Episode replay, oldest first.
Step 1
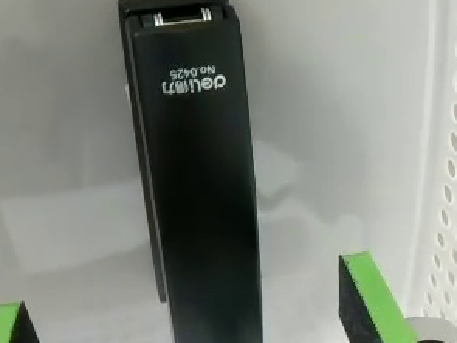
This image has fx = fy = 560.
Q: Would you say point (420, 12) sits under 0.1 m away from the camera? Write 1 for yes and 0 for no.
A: 0
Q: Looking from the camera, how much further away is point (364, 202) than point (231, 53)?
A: 0.085 m more distance.
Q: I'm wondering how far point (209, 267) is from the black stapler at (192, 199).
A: Just about 0.022 m.
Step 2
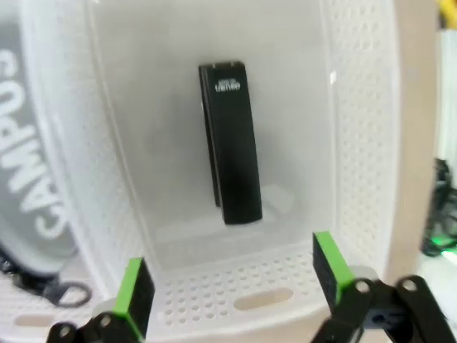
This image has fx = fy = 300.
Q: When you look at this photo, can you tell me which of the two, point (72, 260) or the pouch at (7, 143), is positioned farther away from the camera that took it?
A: The farther one is point (72, 260).
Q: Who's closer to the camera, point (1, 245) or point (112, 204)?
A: Point (1, 245), it seems.
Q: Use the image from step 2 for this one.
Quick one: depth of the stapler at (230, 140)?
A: 0.196 m.
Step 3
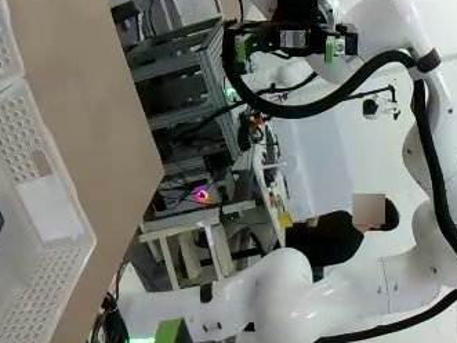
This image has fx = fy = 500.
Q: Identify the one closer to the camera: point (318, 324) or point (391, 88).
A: Point (318, 324) is closer.
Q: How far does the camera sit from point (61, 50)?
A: Estimated at 0.740 m.
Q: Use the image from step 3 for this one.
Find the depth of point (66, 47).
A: 0.763 m from the camera.
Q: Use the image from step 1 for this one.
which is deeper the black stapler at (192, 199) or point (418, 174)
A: My answer is point (418, 174).
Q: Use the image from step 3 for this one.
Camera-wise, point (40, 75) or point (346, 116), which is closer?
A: That would be point (40, 75).
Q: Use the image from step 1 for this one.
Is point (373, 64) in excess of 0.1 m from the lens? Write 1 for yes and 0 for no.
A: 1
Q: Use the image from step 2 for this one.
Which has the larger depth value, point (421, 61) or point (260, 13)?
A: Point (421, 61) is deeper.
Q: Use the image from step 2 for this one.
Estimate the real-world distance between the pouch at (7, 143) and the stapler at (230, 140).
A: About 0.160 m, straight-line.
